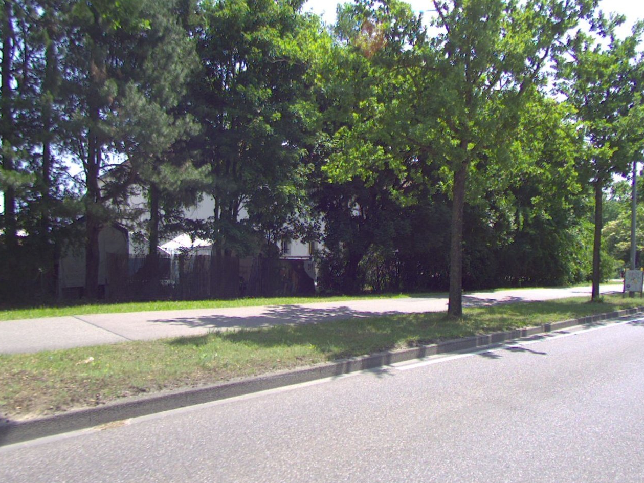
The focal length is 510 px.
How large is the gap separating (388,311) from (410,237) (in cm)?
915

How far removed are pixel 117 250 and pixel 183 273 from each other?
11.5 feet

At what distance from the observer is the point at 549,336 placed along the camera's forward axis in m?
10.6

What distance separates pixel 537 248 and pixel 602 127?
11888mm

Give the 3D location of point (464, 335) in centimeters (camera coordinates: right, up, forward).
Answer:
(257, -165, 948)

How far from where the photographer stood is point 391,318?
11.8m

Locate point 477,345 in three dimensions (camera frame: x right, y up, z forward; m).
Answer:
(2.77, -1.79, 9.36)

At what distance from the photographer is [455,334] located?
30.5ft

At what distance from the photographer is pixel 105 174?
2047 cm

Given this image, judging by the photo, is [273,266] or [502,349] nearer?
[502,349]

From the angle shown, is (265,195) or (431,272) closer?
(265,195)

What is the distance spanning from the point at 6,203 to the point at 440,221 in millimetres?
16745

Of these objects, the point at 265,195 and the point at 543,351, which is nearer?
the point at 543,351

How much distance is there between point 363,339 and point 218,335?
242cm

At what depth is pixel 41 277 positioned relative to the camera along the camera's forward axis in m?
16.6

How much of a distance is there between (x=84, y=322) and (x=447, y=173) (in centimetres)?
967

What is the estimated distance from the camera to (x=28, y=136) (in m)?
13.6

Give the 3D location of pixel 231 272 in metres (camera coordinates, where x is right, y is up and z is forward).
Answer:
(-4.01, -1.33, 22.23)

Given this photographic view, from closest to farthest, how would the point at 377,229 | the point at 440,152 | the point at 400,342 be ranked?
the point at 400,342 < the point at 440,152 < the point at 377,229

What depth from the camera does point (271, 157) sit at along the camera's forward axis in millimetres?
18683

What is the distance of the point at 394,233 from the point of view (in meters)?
22.5

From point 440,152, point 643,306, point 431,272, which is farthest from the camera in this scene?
point 431,272

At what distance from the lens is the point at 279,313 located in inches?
448
